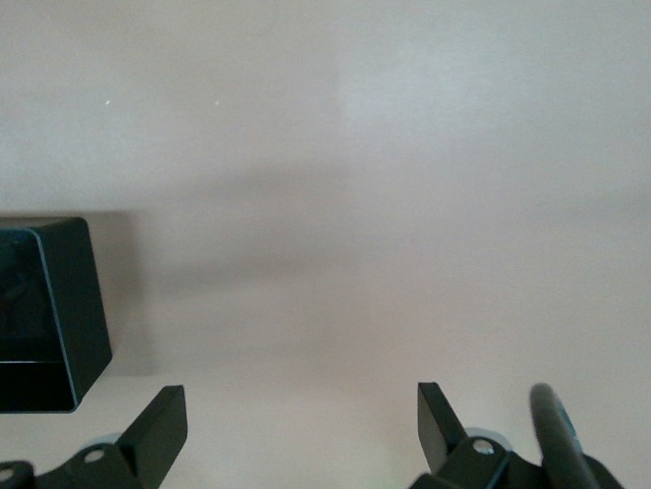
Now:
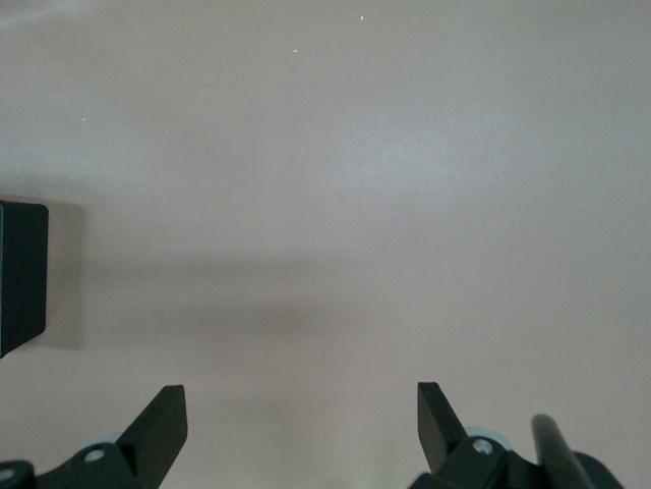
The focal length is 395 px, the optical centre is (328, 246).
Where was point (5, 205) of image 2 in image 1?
[43, 234]
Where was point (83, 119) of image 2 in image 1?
[107, 102]
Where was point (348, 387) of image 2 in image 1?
[465, 379]
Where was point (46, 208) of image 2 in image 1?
[84, 221]
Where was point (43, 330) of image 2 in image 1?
[111, 359]
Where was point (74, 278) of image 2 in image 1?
[134, 297]
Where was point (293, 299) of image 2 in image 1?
[396, 291]
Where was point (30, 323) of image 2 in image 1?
[95, 353]
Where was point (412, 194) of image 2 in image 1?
[540, 148]
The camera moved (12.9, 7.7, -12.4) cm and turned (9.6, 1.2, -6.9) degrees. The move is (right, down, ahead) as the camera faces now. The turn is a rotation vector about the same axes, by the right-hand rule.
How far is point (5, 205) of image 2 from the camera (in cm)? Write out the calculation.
In image 1: (43, 234)
Lens distortion: small
Corrected for the turn = (43, 234) rotated by (-9.6, -1.2, 6.9) degrees = (29, 265)
Parallax in y = 265 - 205 = 60 px
Pixels from centre = 265 - 246 = 19 px
Depth = (focal length * move down - pixels from centre * move ahead) / parallax = (395 * 7.7 - 19 * (-12.4)) / 60 = (3041.5 - (-235.6)) / 60 = 3277.1 / 60 = 54.6 cm
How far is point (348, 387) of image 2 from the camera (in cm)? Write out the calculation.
In image 1: (465, 379)
Lens distortion: small
Corrected for the turn = (465, 379) rotated by (-9.6, -1.2, 6.9) degrees = (444, 473)
Parallax in x = 444 - 348 = 96 px
Pixels from centre = 444 - 328 = 116 px
Depth = (focal length * move right - pixels from centre * move ahead) / parallax = (395 * 12.9 - 116 * (-12.4)) / 96 = (5095.5 - (-1438.4)) / 96 = 6533.9 / 96 = 68.1 cm
